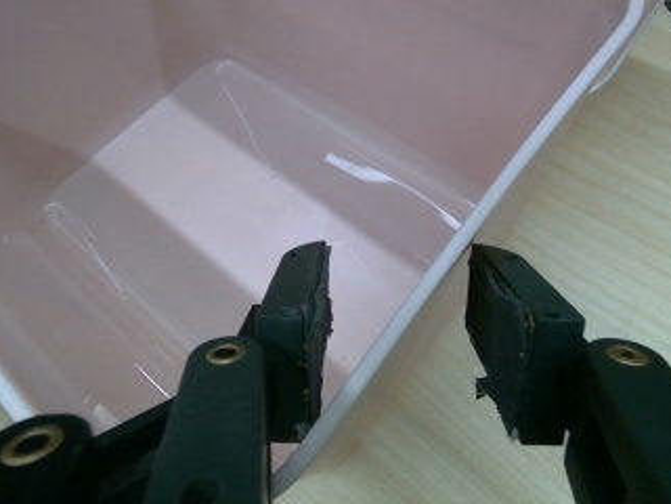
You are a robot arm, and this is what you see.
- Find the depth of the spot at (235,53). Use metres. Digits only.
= 0.275
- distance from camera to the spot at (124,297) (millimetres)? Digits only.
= 221
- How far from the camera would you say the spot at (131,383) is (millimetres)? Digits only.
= 202
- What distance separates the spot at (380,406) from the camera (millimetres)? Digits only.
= 189
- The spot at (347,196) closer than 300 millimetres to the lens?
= Yep
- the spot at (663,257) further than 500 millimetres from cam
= Nope
